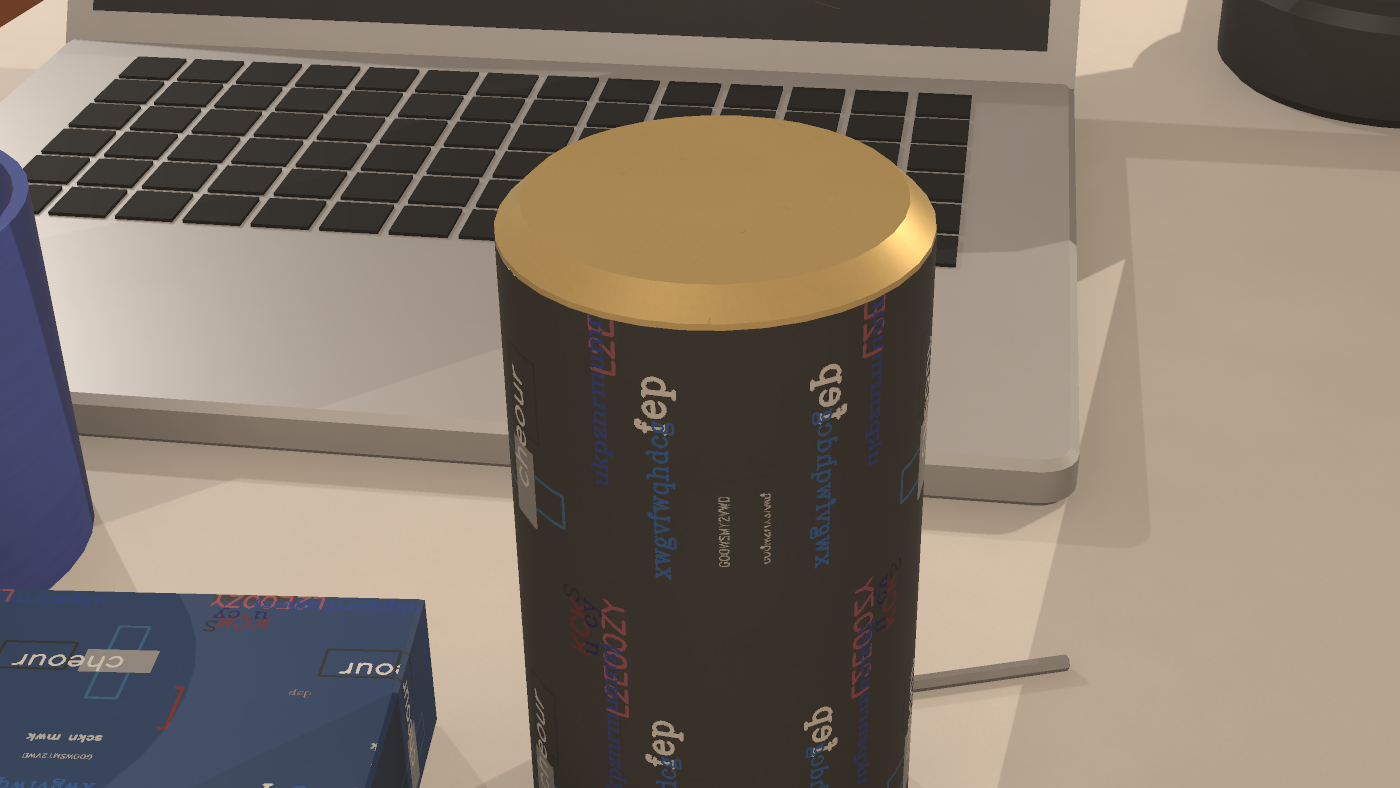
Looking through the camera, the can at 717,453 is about 287 mm away.
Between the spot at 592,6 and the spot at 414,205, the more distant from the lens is the spot at 592,6.
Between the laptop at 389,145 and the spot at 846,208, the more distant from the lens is the laptop at 389,145.
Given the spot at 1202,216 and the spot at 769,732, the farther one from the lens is the spot at 1202,216.
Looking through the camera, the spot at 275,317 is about 500 mm away.
